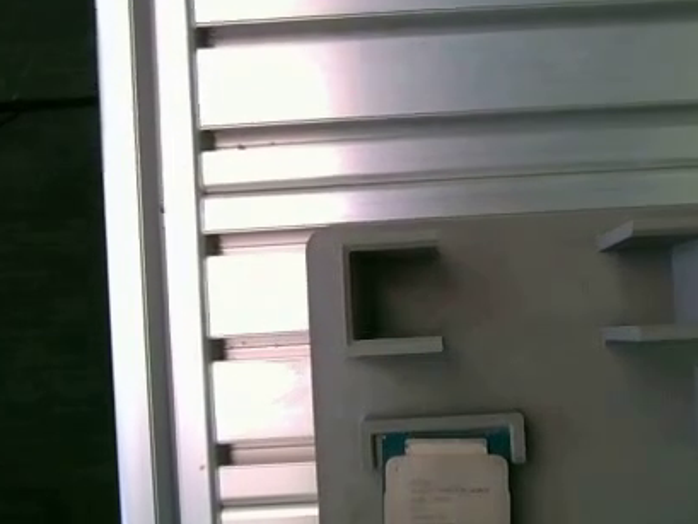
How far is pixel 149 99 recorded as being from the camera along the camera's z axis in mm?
275

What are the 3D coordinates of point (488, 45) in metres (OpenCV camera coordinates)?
(0.054, -0.083, 0.262)

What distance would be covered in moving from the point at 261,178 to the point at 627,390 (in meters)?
0.159

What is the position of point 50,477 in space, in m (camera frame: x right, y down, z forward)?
(-0.487, 0.353, 1.125)

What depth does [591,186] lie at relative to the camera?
0.832 ft

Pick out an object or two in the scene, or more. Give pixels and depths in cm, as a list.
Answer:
- cpu [447, 516]: 22.5 cm
- gray tray [637, 478]: 23.5 cm

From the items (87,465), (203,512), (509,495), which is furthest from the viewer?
(87,465)

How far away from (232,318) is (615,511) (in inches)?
6.31

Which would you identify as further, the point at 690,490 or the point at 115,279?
the point at 115,279

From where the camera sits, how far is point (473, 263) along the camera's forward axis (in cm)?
25.0

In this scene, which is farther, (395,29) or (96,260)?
(96,260)

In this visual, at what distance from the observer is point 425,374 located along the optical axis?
0.247 meters

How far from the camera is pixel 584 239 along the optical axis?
0.246 m

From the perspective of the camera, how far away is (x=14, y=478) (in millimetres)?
1129

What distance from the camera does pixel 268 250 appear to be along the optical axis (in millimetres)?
265

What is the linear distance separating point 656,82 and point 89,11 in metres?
1.143

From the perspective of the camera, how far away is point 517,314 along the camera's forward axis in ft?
0.806

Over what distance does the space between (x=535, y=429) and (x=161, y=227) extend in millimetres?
162
